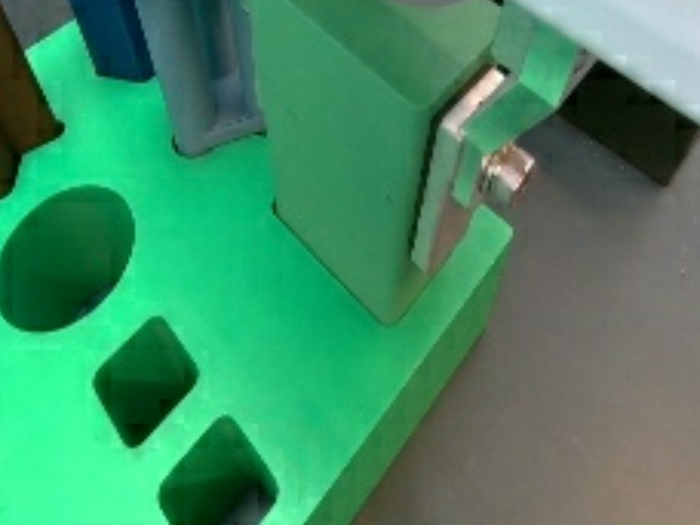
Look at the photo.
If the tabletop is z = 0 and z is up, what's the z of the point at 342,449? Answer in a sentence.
It's 1.9 inches up.
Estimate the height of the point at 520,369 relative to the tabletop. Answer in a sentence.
It's 0.0 inches up.
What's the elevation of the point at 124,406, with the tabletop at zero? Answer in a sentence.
Its height is 1.1 inches.
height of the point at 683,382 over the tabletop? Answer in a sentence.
It's 0.0 inches up.
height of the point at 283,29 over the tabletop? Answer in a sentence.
It's 4.5 inches up.
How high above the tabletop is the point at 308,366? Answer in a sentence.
It's 1.9 inches up.
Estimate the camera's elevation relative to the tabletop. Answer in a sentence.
It's 7.4 inches up.
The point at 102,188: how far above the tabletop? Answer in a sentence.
Its height is 1.9 inches.
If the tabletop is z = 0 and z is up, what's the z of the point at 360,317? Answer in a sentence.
Its height is 1.9 inches.
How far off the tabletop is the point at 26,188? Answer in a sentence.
It's 2.0 inches up.
